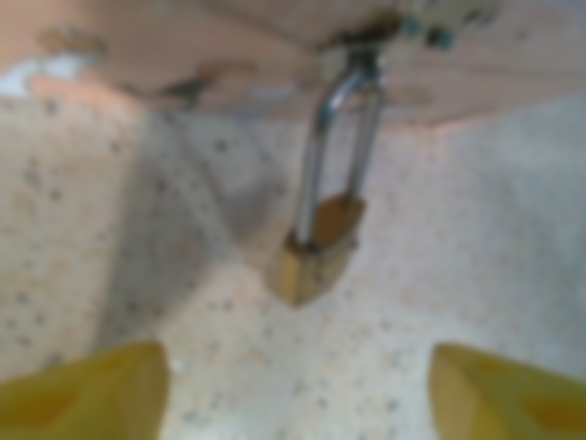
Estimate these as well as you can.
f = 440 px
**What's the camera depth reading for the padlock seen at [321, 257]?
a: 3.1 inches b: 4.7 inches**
b

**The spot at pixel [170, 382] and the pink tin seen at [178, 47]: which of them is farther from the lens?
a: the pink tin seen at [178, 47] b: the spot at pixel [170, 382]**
b

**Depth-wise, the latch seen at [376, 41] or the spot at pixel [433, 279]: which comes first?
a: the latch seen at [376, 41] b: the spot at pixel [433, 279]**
a

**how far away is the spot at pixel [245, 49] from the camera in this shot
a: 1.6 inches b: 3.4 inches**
b

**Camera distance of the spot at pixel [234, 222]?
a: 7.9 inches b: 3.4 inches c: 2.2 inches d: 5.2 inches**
d

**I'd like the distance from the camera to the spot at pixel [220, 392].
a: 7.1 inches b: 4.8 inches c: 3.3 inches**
b

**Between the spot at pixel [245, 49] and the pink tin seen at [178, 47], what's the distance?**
0.5 inches

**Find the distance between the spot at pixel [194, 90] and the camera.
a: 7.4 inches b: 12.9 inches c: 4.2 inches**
c

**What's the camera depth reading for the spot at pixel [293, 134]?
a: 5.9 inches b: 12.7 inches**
a

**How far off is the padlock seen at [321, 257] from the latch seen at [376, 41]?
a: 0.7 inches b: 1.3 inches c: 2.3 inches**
c

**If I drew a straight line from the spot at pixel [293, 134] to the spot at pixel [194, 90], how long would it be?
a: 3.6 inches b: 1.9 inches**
b

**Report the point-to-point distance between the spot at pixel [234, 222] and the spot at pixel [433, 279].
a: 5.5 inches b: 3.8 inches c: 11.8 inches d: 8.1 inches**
b

